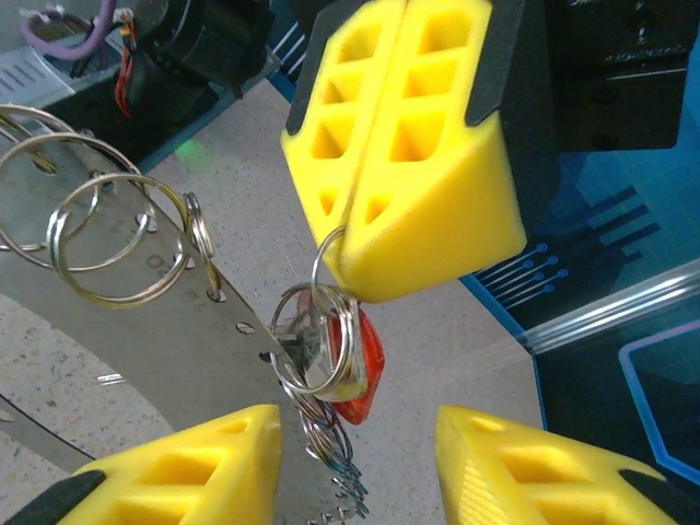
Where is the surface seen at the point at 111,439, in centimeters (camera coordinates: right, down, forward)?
(-14.8, 10.6, 26.0)

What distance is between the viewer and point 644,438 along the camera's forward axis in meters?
0.651

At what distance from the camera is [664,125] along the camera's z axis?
4.29 inches

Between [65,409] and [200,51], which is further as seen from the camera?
[200,51]

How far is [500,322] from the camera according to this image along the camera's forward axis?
2.801ft

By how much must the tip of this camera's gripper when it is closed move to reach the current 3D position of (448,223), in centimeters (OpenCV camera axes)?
(1.7, -4.3, -1.4)

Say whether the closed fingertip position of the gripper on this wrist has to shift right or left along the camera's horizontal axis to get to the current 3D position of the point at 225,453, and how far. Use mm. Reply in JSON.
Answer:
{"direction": "left", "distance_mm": 22}

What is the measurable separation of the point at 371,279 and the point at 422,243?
12 millimetres

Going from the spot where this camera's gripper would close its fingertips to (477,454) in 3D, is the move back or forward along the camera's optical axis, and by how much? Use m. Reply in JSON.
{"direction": "back", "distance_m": 0.024}

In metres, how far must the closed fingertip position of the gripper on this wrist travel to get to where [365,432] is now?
0.352

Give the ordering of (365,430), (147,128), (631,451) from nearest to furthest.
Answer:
(147,128) → (365,430) → (631,451)

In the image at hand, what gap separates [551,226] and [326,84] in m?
0.755

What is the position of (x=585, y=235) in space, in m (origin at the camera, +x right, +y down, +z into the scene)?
(0.415, -0.055, 0.755)

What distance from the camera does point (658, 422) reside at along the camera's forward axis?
0.650 metres

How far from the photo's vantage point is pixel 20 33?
0.349m

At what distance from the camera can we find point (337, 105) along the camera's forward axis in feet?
0.305

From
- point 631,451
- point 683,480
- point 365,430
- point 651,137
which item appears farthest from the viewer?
point 631,451

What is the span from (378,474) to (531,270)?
558 millimetres

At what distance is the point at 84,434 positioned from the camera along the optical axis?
25.1 cm

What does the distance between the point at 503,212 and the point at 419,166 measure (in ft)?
0.065

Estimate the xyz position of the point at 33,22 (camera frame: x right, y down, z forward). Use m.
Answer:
(-0.262, -0.201, 0.350)

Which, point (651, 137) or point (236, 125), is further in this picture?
point (236, 125)

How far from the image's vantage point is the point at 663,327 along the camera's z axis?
0.746 m

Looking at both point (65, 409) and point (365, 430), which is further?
point (365, 430)

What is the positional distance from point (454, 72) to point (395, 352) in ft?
1.515

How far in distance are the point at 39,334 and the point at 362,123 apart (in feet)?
0.879

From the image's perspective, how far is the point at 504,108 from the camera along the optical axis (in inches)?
2.90
